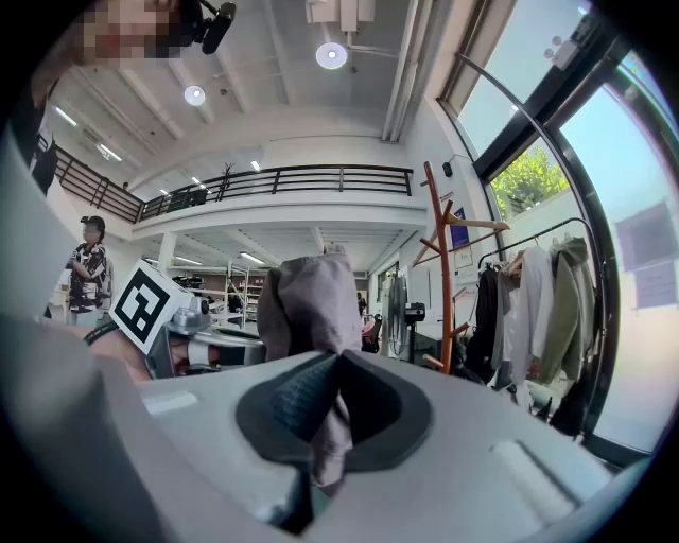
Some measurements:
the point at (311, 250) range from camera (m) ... 4.39
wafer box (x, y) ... Not found.
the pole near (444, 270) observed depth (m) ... 0.48
